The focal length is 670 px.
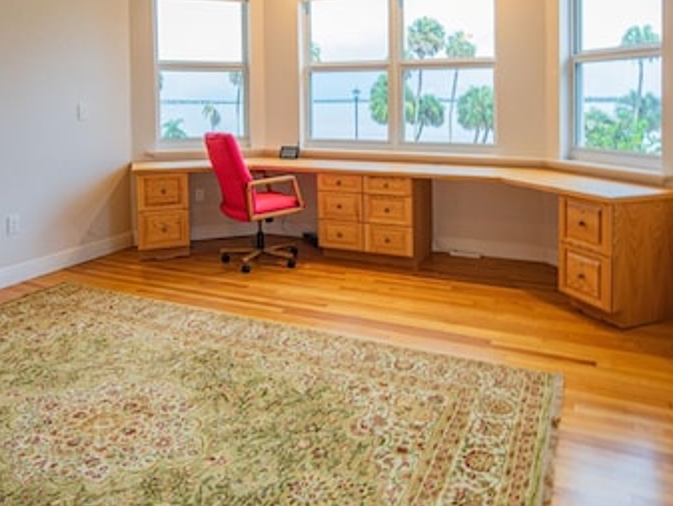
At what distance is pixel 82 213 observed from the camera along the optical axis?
16.7 feet

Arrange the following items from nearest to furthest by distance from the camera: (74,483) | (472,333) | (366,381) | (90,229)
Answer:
(74,483), (366,381), (472,333), (90,229)

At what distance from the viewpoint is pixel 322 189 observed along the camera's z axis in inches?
203

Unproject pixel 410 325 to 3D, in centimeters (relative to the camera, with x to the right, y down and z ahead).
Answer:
(39, 39, 368)

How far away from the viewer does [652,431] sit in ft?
8.29

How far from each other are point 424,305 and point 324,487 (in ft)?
6.76

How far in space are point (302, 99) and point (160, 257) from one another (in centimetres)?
183

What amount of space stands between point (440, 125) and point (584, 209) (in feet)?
6.06

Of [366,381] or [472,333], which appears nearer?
[366,381]

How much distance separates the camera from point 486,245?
5.31 meters

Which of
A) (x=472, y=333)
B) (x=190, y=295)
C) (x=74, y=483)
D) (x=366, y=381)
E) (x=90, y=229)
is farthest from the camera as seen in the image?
(x=90, y=229)

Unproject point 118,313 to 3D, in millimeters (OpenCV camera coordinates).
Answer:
(-1275, 348, 3851)

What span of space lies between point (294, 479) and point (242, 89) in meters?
4.35

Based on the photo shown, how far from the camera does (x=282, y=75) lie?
227 inches

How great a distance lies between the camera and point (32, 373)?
2.99 m

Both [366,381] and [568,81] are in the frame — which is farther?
[568,81]

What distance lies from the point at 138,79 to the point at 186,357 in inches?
123

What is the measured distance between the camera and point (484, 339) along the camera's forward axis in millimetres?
3463

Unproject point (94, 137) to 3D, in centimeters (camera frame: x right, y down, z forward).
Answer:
(-190, -91, 512)

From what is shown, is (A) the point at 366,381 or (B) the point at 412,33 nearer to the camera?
(A) the point at 366,381

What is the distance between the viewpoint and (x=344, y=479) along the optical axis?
2.18 m

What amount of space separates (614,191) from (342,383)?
1976 millimetres

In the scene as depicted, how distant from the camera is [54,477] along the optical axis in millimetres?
2164
